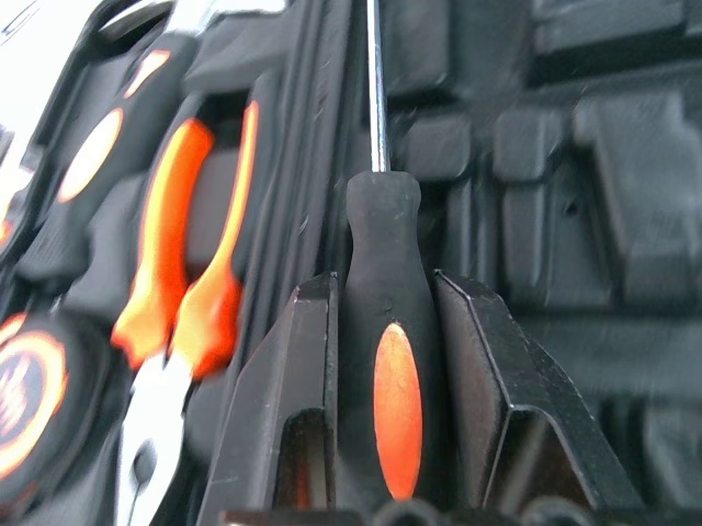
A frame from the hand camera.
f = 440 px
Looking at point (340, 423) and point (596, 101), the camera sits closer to point (340, 423).
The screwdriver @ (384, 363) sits 3.1 inches from the camera.
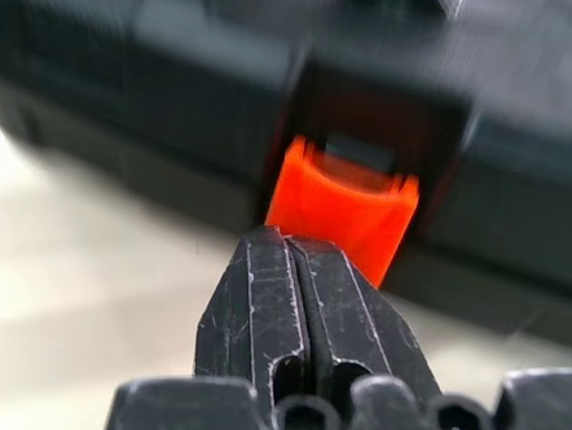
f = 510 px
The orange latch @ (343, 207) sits 4.1 inches from the camera.
